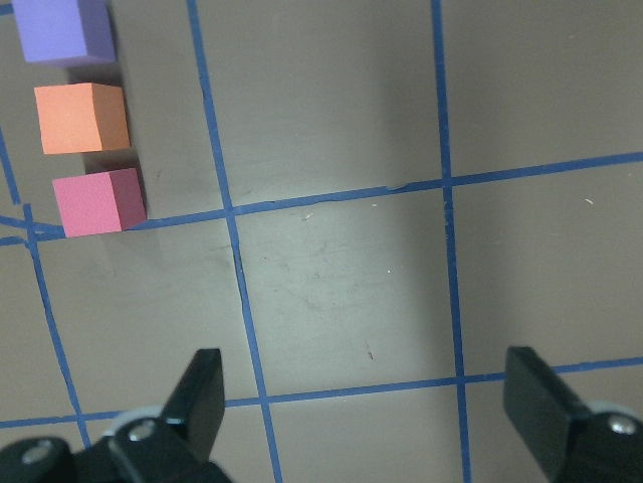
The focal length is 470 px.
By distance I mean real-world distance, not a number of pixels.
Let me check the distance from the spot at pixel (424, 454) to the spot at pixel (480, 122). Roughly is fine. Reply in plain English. Best guess: 41 centimetres.
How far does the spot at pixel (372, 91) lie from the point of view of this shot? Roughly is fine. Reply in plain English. I'd say 48 centimetres.
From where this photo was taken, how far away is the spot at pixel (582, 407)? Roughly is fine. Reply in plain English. The camera is 11 centimetres from the spot at pixel (582, 407).
